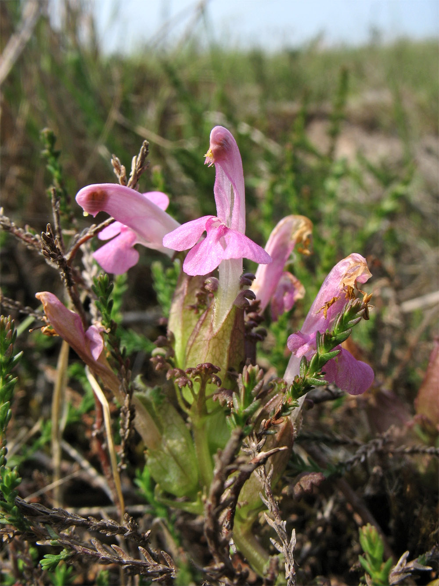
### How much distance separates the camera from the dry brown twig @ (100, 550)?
2.4 inches

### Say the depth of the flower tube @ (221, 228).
2.4 inches

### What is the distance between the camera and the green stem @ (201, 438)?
2.7 inches

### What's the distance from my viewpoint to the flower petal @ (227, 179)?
2.6 inches

